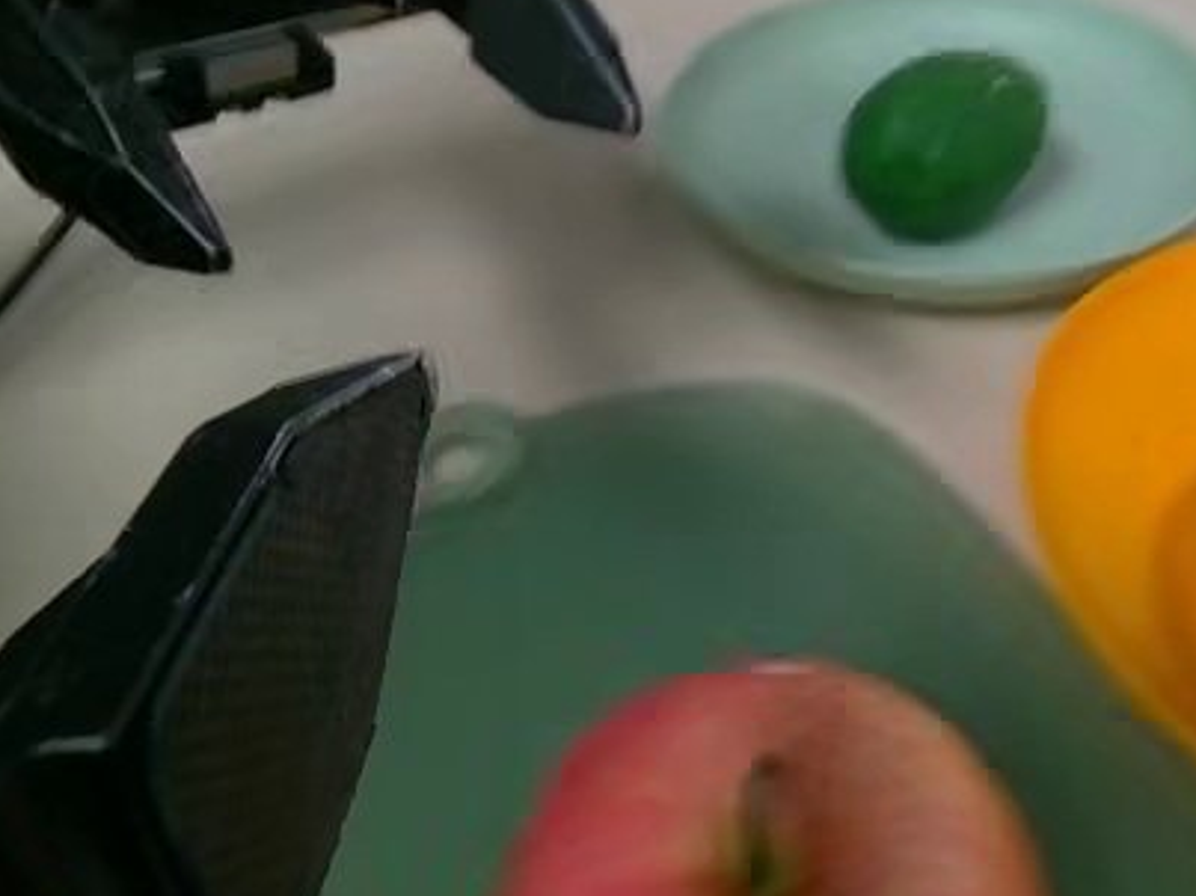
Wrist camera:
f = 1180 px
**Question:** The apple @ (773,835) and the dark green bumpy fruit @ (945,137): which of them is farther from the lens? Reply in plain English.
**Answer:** Of the apple @ (773,835) and the dark green bumpy fruit @ (945,137), the more remote from the camera is the dark green bumpy fruit.

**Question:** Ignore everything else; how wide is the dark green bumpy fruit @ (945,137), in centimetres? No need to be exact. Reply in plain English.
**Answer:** The width across the dark green bumpy fruit @ (945,137) works out to 7 cm.

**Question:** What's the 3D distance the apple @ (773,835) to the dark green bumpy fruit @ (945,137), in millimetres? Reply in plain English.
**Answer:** The direct distance between the apple @ (773,835) and the dark green bumpy fruit @ (945,137) works out to 231 mm.

